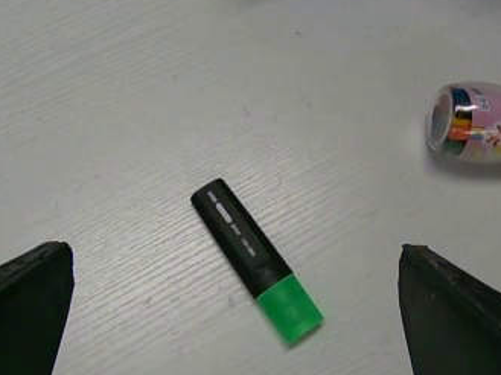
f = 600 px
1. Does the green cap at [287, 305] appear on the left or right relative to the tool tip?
Right
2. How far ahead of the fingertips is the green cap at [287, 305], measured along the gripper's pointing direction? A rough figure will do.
8 cm
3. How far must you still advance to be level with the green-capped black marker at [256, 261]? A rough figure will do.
11 cm
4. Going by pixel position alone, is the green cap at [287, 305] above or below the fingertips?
Below
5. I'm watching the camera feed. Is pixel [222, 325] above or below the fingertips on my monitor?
Below
